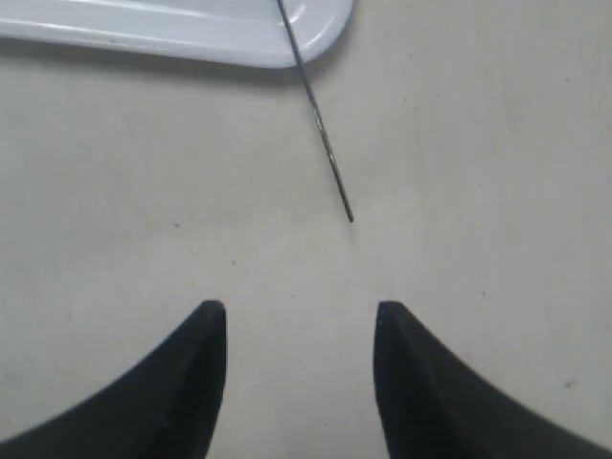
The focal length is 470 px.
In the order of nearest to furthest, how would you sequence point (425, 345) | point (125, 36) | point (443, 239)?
point (425, 345) < point (125, 36) < point (443, 239)

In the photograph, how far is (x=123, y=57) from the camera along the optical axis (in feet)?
0.602

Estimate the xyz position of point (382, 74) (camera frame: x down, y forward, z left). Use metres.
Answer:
(-0.068, 0.205, -0.034)

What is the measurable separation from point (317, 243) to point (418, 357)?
5.09 inches

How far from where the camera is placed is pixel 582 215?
240 millimetres

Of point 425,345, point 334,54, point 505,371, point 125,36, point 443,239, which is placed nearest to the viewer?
point 425,345

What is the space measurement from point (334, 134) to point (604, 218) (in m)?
0.149

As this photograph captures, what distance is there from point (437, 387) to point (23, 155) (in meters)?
0.178

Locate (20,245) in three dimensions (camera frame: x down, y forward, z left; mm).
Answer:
(6, 193, 116)

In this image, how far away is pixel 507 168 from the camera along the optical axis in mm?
226

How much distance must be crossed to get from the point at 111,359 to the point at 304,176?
117mm

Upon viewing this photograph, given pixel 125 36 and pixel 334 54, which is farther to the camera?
pixel 334 54

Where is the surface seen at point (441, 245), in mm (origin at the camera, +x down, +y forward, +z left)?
(8, 229, -65)

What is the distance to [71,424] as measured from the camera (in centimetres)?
6.7

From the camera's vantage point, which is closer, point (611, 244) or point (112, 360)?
point (112, 360)

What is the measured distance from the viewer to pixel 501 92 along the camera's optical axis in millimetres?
217

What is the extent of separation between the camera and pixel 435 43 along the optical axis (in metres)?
0.206

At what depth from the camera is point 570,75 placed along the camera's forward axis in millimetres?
221

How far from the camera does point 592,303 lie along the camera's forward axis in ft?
0.834

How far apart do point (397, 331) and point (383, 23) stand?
5.85 inches

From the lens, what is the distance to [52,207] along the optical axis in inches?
7.56

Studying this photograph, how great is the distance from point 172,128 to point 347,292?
108 millimetres

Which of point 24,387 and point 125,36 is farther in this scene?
point 24,387
